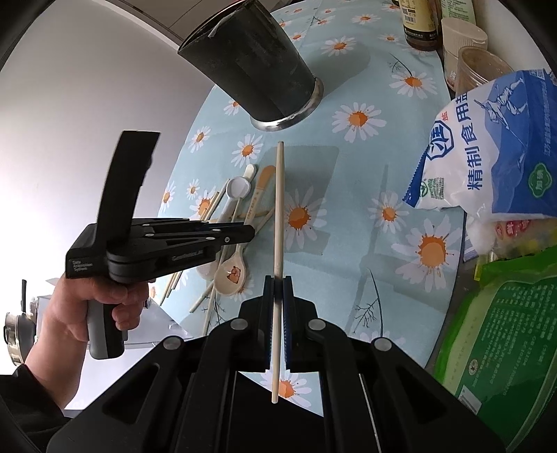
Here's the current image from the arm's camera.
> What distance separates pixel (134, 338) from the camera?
~928 mm.
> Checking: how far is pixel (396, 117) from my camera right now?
~180 mm.
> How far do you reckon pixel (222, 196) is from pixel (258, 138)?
~96 mm.
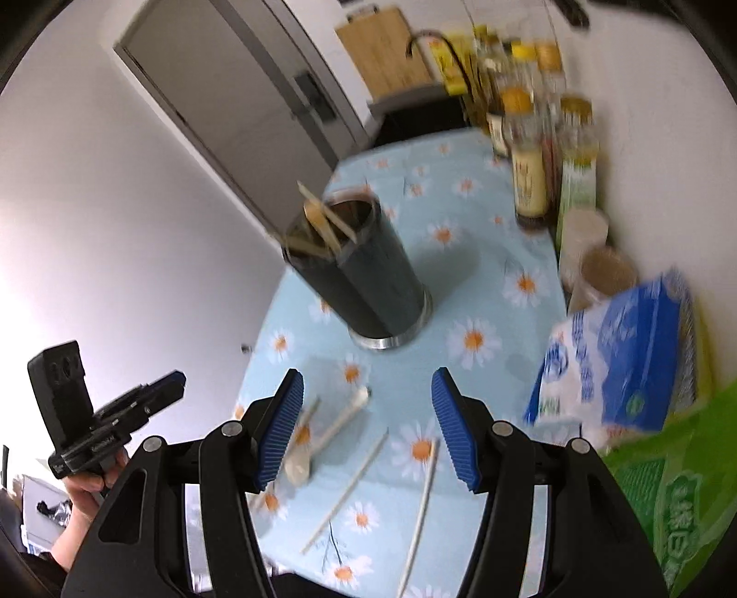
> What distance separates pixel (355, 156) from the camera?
~746 mm.
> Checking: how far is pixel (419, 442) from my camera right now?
~265 mm.
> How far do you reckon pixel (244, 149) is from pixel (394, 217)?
~1249 mm.
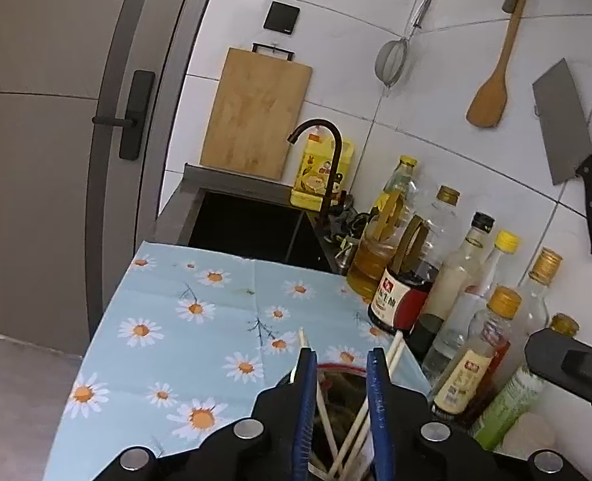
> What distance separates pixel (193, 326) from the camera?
~492 mm.
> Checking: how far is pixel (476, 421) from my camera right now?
~385 mm.
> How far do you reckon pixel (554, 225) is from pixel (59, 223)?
~1393 mm.
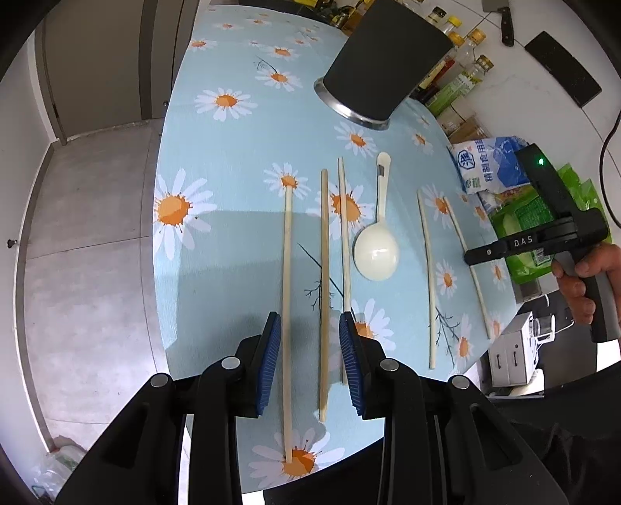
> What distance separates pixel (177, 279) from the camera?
~126 mm.
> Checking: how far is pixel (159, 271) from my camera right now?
~122 mm.
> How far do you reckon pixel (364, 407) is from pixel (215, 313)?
~98 mm.
